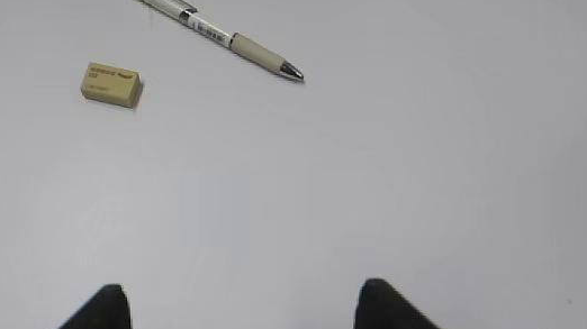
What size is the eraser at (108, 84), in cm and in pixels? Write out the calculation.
Actual size: about 3.4 cm
Edge pixels: (84, 79), (139, 91)
Size in pixels = sqrt((139 - 84)^2 + (91 - 79)^2) = 56 px
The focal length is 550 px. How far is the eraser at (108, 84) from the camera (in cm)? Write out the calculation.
Depth = focal length * actual size / size in pixels = 550 * 3.4 / 56 = 33.4 cm
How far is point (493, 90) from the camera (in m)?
0.37
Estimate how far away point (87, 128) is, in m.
0.35
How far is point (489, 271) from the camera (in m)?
0.33
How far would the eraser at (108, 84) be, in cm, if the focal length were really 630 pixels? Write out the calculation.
Depth = focal length * actual size / size in pixels = 630 * 3.4 / 56 = 38.2 cm
